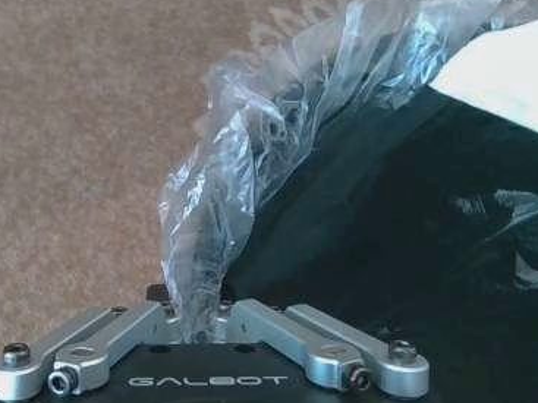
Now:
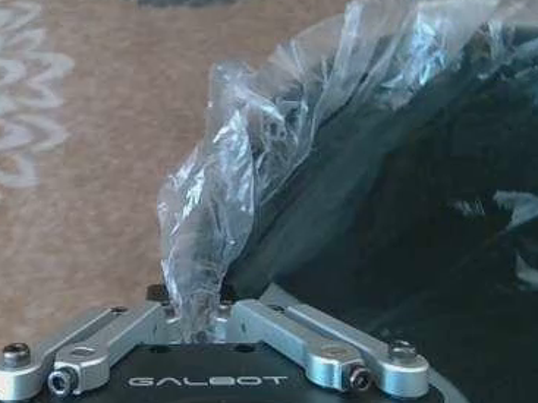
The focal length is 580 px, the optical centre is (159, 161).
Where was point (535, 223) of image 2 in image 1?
moved
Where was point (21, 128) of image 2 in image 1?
out of view
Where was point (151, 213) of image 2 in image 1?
out of view
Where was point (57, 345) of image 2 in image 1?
on the gripper
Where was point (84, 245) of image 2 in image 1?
out of view
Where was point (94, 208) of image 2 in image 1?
out of view
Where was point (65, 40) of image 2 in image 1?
out of view
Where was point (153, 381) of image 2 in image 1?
on the gripper
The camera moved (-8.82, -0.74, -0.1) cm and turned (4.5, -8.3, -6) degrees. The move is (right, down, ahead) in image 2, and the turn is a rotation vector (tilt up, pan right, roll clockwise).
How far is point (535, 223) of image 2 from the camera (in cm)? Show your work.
In image 1: it moved, so can't triangulate
Depth ≈ 22.1 cm
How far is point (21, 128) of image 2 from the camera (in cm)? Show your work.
In image 1: out of view, so can't triangulate
Depth ≈ 56.1 cm
